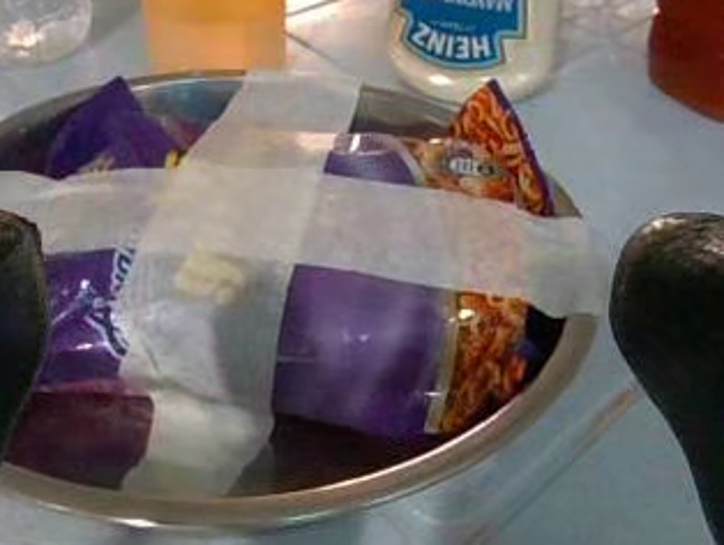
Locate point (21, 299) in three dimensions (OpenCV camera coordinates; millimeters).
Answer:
(-34, 3, 91)

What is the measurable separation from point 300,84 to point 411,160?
2.39 inches

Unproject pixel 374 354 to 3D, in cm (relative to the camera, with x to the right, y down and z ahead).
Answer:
(0.2, 1.5, 18.3)

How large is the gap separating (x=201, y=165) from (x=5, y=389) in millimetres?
141

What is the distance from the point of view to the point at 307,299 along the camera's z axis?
0.19 m

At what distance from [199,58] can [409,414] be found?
7.69 inches

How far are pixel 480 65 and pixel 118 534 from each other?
205mm

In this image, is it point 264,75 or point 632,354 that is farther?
point 264,75

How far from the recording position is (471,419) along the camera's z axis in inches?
7.29

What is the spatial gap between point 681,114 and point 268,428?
21.4 centimetres

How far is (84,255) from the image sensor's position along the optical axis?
19.8 cm

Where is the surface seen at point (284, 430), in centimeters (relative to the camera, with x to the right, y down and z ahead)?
(-1.6, 3.2, 19.6)

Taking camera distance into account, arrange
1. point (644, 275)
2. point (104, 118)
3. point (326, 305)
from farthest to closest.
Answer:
point (104, 118), point (326, 305), point (644, 275)

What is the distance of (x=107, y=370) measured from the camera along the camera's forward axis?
187 millimetres

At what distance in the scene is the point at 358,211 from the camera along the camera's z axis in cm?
20.9

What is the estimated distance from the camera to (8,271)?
0.283 ft

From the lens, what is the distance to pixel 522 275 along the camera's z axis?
0.20 m

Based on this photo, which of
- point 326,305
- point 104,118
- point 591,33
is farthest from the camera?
point 591,33

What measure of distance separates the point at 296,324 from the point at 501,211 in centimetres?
5.9

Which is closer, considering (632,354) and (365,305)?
(632,354)

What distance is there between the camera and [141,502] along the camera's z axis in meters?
0.15

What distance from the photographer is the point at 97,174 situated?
0.738ft
